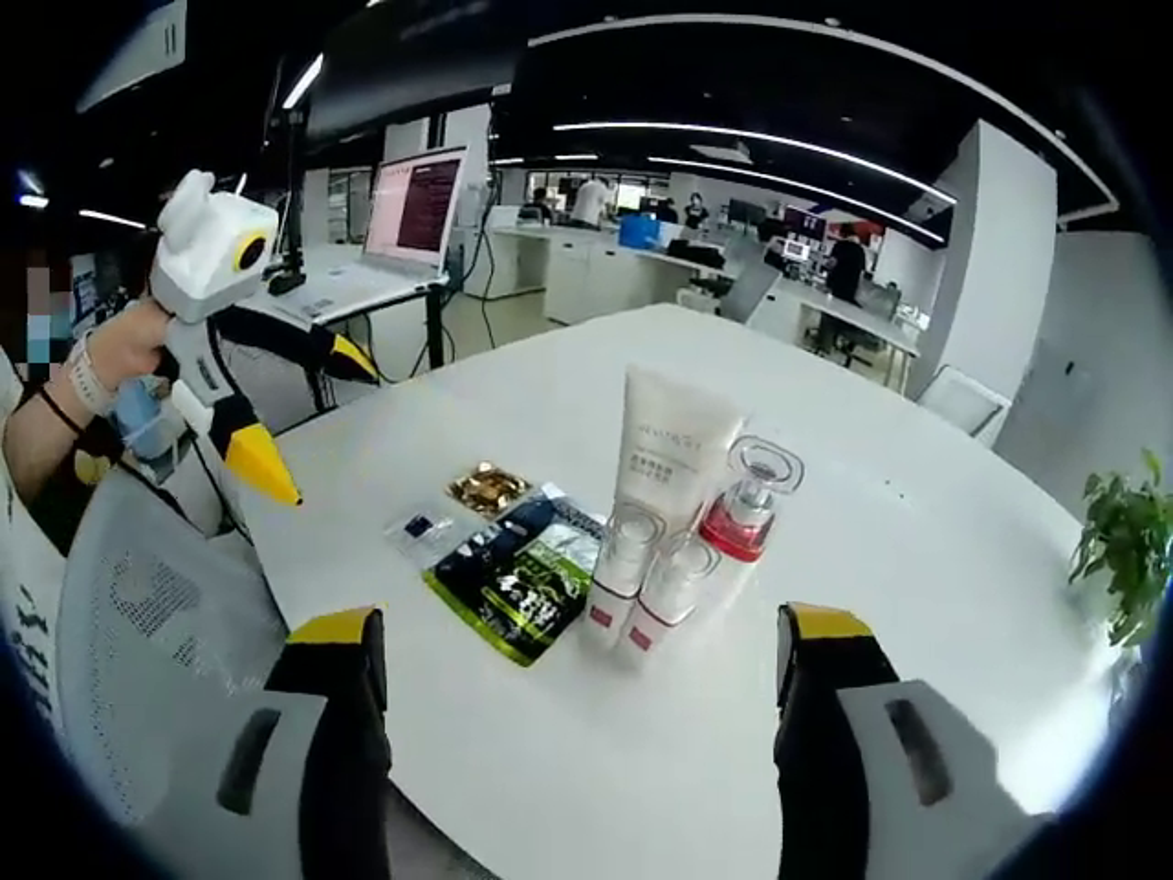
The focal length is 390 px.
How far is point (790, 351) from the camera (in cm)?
92.3
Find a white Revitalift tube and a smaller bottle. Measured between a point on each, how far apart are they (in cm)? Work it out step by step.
White Revitalift tube: pixel (682, 429), depth ≈ 18.1 cm
Smaller bottle: pixel (633, 530), depth ≈ 18.8 cm
Difference in the image plane ≈ 5.5 cm
Depth difference = 18.8 - 18.1 = 0.7 cm
Straight-line distance = sqrt(difference in the image plane^2 + depth difference^2) = sqrt(5.5^2 + 0.7^2) = 5.5 cm
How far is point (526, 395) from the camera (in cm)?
54.7
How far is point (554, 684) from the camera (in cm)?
21.9
